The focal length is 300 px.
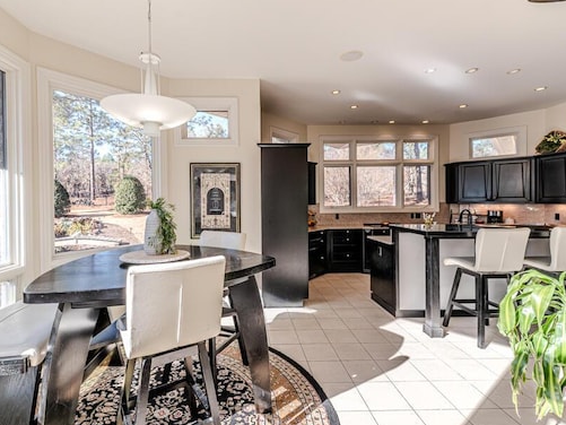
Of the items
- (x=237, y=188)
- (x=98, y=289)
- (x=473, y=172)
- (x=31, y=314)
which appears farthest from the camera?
(x=473, y=172)

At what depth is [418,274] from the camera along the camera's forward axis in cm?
350

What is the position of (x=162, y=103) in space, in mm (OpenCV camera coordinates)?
(-708, -635, 1660)

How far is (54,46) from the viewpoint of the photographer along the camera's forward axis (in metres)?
2.54

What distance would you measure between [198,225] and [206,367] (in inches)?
93.3

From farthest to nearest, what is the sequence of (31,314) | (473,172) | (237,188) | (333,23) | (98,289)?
(473,172) > (237,188) > (333,23) > (31,314) > (98,289)

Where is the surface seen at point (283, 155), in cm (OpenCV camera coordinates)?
(-2, -71, 369)

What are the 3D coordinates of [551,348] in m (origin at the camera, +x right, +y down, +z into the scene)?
(0.79, 0.40, 1.00)

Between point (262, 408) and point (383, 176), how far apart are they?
5.26 m

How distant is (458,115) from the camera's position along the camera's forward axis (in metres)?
5.73

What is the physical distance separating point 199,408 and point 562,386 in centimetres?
176

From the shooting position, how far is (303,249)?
151 inches

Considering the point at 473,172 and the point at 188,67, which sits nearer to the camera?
the point at 188,67

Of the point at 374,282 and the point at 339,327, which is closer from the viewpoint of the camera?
the point at 339,327

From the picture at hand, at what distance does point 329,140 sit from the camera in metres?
6.11

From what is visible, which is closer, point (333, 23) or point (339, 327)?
point (333, 23)

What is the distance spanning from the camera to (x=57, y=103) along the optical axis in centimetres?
260

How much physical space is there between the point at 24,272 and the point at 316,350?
102 inches

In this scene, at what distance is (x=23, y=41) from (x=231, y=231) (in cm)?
270

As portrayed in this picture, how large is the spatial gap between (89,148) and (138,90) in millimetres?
888

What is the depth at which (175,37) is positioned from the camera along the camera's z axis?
2641mm

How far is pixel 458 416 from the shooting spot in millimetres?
1985

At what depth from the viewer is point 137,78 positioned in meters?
3.21
